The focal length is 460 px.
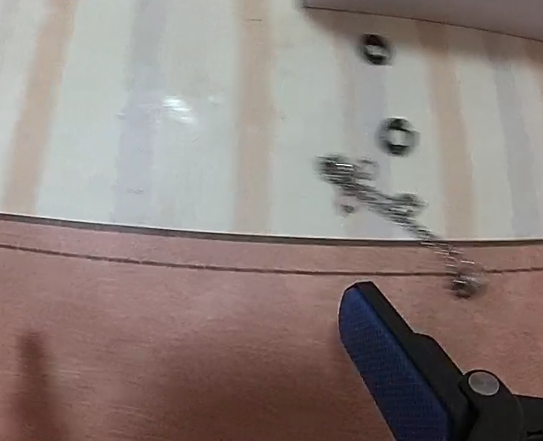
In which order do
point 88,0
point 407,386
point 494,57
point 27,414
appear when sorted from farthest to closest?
point 494,57 → point 88,0 → point 27,414 → point 407,386

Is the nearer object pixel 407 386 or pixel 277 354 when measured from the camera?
pixel 407 386

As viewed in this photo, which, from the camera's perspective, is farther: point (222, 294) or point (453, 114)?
point (453, 114)

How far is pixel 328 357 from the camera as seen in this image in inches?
5.96

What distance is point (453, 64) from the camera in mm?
182

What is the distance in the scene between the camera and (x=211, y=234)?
0.154 meters

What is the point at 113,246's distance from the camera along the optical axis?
0.488 feet

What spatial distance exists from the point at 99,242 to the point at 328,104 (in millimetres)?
97

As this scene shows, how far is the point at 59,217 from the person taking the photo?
14.8cm

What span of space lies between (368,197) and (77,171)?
0.104 metres

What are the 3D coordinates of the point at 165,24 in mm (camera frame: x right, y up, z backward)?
(-40, 78, -168)

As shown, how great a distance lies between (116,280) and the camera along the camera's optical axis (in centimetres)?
14.7

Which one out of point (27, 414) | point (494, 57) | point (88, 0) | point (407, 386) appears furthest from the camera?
point (494, 57)

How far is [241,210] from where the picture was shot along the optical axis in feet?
0.515

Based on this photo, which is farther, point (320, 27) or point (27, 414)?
point (320, 27)

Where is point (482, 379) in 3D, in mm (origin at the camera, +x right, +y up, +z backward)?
(44, -33, -83)

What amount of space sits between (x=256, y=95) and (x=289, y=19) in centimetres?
3.8

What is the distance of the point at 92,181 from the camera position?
15.2cm

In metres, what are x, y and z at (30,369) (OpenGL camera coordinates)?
(-0.078, -0.054, -0.136)

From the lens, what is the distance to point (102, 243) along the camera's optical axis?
148 mm

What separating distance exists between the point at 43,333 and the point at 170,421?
52 mm

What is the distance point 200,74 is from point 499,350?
0.518 feet

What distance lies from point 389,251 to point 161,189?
83 mm
